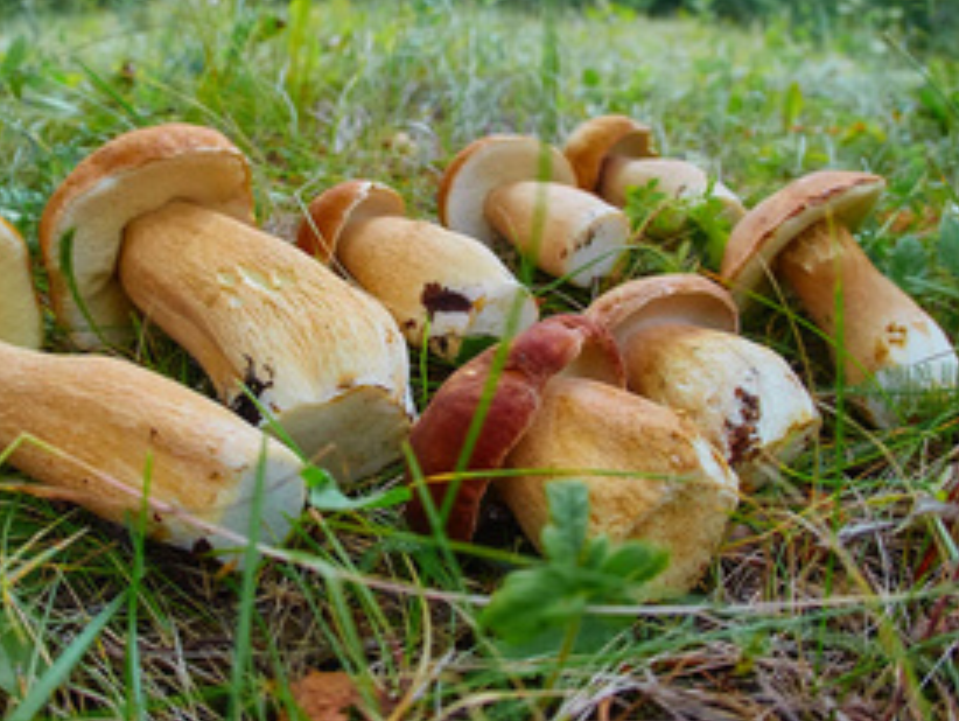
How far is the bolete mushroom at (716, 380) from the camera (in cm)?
29.0
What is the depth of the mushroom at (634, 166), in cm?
41.9
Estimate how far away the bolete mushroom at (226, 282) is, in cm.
30.5
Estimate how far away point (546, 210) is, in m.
0.386
